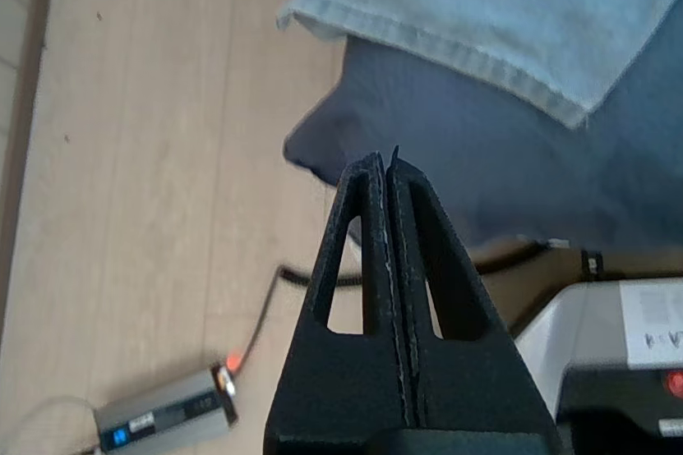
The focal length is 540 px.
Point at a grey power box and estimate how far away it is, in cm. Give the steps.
Location: (162, 420)
Endpoints: (99, 443), (234, 394)
Size in pixels = sqrt((234 - 99)**2 + (443 - 394)**2) = 144 px
Actual size ~ 25.0 cm
Distance from the camera = focal length * actual size / size in pixels = 540 * 25.0 / 144 = 93.8 cm
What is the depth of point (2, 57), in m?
1.185
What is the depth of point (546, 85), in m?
0.360
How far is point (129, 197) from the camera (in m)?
1.143
